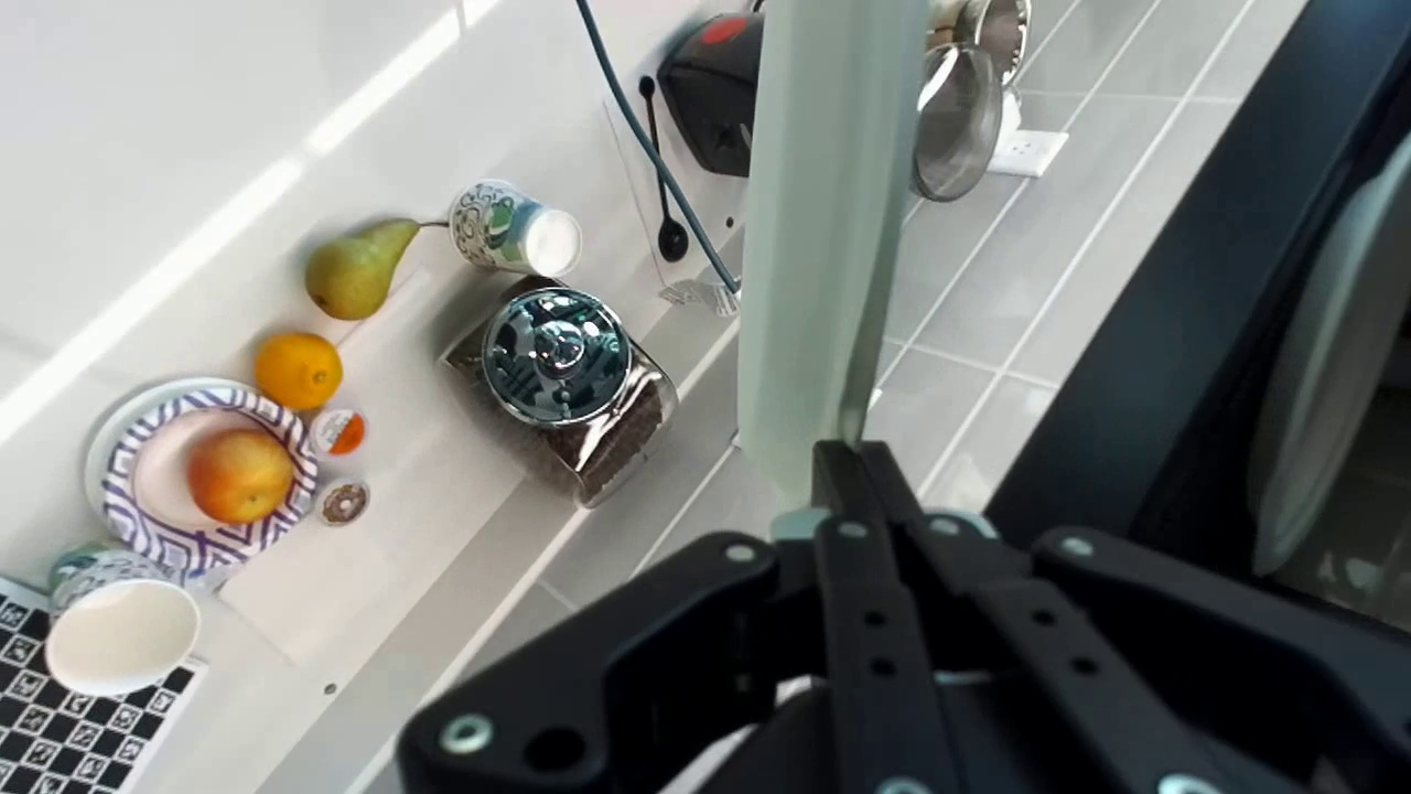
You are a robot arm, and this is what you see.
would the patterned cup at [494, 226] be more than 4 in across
No.
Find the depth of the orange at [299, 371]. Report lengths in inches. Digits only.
26.1
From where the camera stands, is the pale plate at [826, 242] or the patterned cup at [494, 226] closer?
pale plate
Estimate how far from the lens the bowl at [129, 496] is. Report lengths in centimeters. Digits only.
62.4
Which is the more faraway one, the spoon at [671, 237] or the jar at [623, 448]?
spoon
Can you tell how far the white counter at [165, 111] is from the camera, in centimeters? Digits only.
59.3
